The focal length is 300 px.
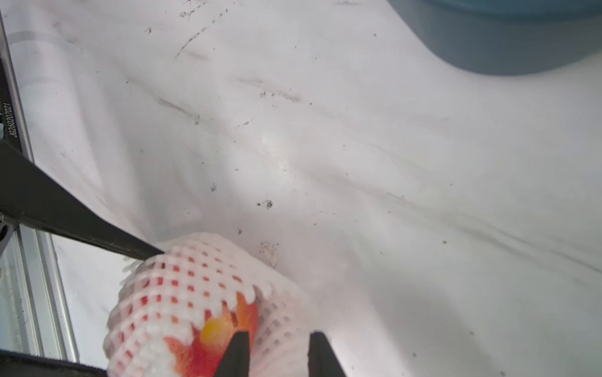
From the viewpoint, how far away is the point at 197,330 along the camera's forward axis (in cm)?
10.6

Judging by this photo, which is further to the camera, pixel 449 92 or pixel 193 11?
pixel 193 11

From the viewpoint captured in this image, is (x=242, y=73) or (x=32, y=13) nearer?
(x=242, y=73)

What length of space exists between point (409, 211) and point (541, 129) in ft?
0.180

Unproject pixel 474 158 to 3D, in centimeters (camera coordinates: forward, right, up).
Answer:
(12.8, 7.0, 1.1)

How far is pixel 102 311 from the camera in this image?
0.684ft

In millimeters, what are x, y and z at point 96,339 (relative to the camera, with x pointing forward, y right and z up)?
(208, -149, -102)

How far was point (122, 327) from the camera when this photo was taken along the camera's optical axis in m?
0.106

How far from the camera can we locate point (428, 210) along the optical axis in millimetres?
133

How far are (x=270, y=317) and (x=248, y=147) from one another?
0.289 ft

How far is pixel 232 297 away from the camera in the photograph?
0.357ft

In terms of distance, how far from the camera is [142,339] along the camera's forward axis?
0.339 ft

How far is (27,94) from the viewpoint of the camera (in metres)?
0.282

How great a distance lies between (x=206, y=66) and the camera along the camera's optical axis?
19.0 cm

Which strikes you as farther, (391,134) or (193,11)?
(193,11)

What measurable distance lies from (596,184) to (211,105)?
0.181m

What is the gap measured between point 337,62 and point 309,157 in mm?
47

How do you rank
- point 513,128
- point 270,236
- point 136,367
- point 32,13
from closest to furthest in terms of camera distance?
point 136,367 → point 513,128 → point 270,236 → point 32,13

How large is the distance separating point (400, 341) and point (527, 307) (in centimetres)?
4.8

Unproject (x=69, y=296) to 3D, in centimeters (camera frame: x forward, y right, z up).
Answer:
(22.6, -18.5, -8.0)

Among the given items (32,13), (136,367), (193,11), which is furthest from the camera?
(32,13)

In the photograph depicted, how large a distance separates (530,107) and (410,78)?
0.151 ft

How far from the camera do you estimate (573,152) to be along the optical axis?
0.117 meters
